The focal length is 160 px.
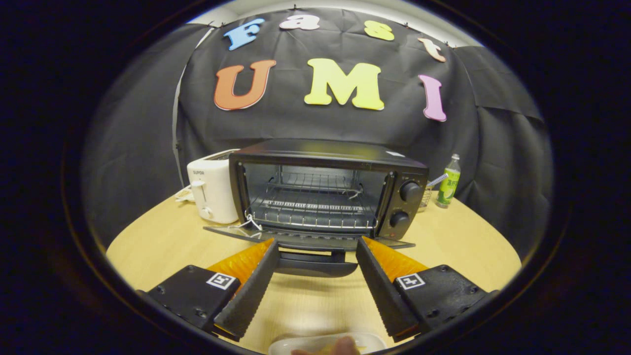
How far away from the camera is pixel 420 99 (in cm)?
55.2

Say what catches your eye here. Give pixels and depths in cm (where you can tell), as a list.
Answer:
- pale plate (316, 341)
- toaster oven (327, 189): 44.4 cm
- wooden table (468, 247)
- white toaster (212, 187): 27.6 cm

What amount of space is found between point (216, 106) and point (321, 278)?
82.9cm

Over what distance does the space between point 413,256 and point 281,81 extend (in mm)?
806

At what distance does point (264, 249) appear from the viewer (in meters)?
0.124

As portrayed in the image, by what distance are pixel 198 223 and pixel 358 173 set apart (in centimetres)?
44.6

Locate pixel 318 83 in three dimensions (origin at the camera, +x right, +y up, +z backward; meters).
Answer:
(-0.005, 0.487, -0.555)

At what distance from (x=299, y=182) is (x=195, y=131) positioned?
0.643 metres

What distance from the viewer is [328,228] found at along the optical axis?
297mm

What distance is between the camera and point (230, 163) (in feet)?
0.758

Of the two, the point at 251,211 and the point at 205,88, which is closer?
the point at 251,211

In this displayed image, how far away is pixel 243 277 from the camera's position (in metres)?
0.078

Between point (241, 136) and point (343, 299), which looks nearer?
point (343, 299)

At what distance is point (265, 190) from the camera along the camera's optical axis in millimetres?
375

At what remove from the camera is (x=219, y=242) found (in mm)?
263

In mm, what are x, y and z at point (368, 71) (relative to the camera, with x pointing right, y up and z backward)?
(225, 599, -540)

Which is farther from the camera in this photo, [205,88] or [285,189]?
[205,88]

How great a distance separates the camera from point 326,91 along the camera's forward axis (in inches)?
22.29
